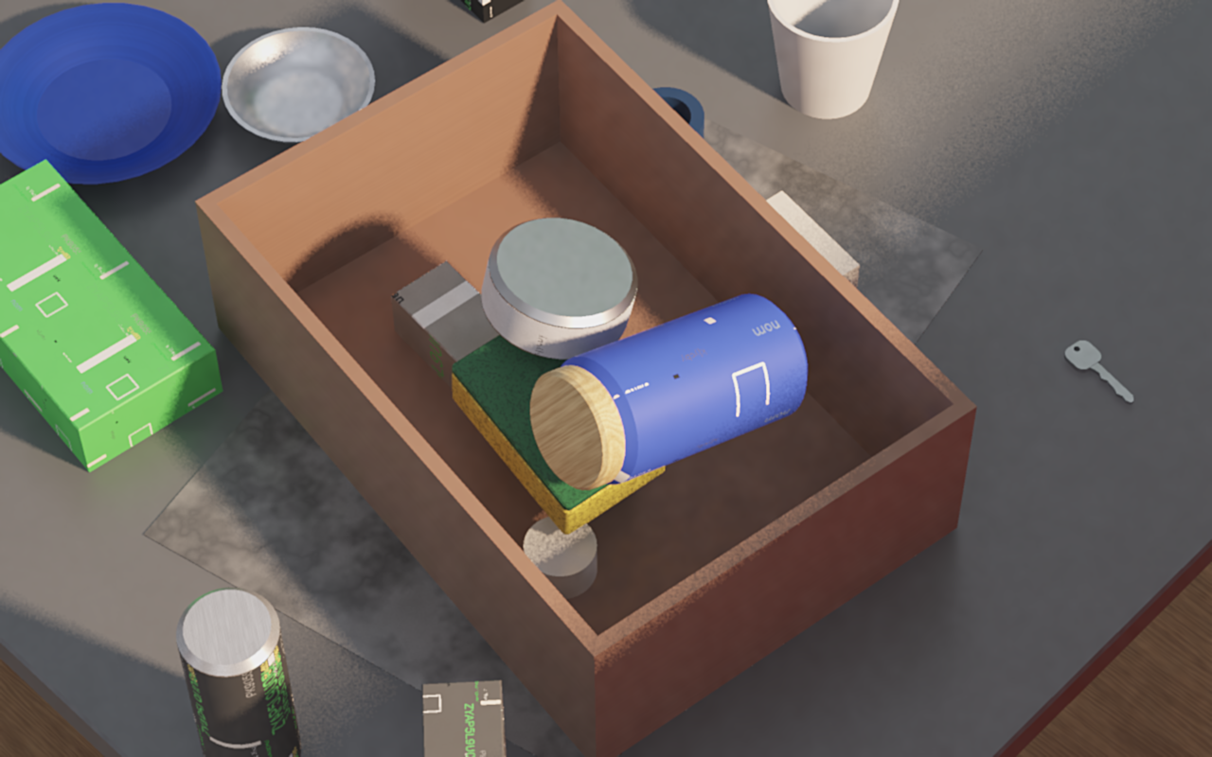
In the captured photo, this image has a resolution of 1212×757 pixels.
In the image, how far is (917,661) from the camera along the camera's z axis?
1670 millimetres

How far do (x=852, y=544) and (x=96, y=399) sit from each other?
1.459 feet

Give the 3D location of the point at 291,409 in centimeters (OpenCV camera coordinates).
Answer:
(-18.6, 1.8, 176.8)

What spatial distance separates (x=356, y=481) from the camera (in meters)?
1.73

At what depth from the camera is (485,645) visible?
167.6cm

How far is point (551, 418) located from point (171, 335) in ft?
0.89

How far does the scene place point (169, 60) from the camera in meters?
1.93

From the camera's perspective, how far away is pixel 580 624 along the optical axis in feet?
5.07

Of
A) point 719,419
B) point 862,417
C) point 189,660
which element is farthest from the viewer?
point 862,417

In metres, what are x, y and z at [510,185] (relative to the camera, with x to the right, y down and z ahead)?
(-0.059, -0.120, 1.870)

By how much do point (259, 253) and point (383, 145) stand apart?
0.13 metres

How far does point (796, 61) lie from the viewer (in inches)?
73.30

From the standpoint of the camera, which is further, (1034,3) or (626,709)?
(1034,3)

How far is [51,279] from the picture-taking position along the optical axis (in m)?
1.78

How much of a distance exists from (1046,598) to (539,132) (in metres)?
0.44

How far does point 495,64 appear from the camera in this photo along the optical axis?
5.878 ft

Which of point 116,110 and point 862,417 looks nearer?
point 862,417
